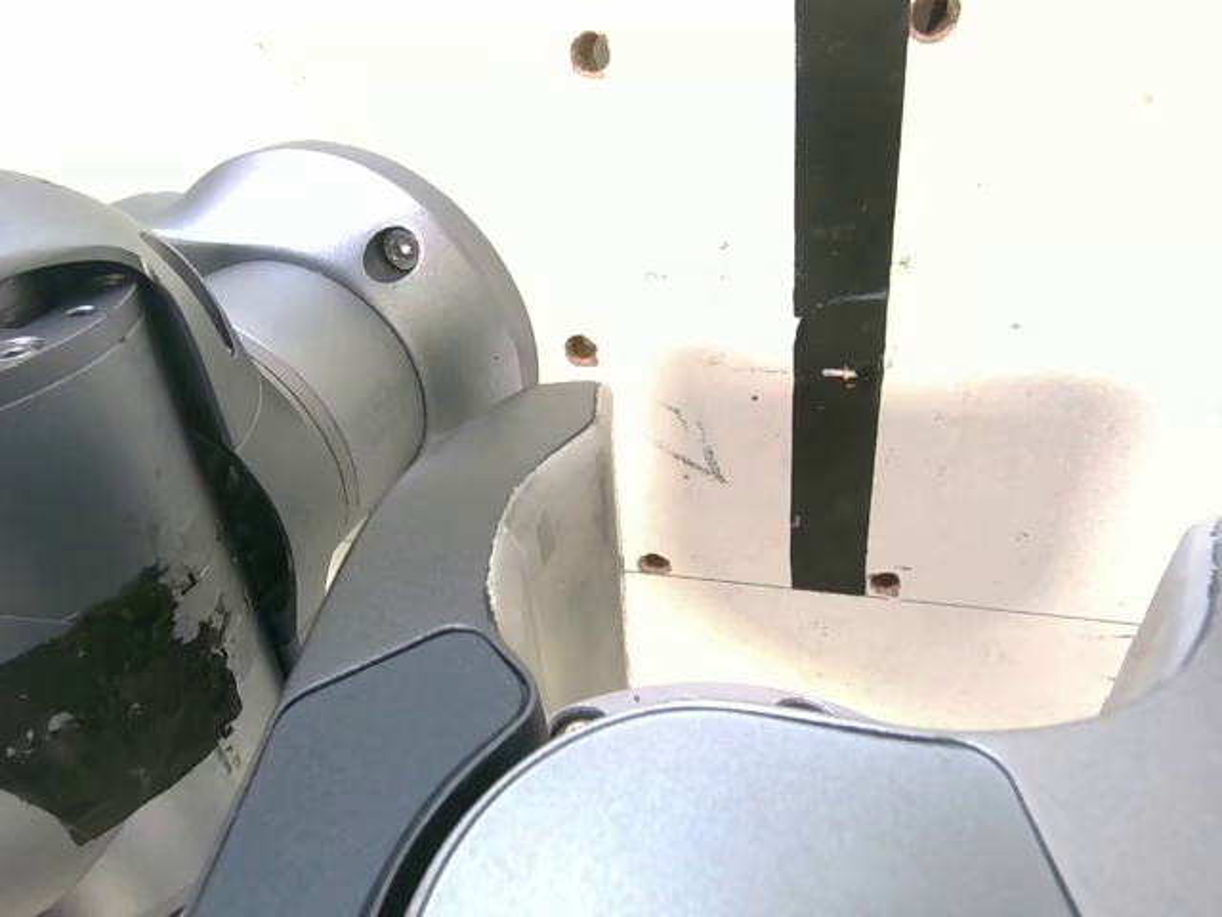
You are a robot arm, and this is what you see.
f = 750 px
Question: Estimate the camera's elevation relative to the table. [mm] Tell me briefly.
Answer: The camera is 163 mm above the table.

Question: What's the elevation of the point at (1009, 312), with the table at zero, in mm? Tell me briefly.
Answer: Measured up from the table, the point at (1009, 312) is at 0 mm.

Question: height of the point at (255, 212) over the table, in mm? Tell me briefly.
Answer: Relative to the table, the height of the point at (255, 212) is 20 mm.

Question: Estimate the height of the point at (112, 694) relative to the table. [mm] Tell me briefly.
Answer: Measured up from the table, the point at (112, 694) is at 115 mm.

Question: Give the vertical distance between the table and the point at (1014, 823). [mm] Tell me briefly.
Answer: Measured up from the table, the point at (1014, 823) is at 129 mm.

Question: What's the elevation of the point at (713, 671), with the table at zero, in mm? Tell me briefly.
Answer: Relative to the table, the height of the point at (713, 671) is 0 mm.

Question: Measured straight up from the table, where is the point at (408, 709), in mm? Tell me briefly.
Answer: Measured up from the table, the point at (408, 709) is at 127 mm.

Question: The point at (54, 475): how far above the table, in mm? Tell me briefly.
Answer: The point at (54, 475) is 109 mm above the table.

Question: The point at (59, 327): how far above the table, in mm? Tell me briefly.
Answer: The point at (59, 327) is 99 mm above the table.

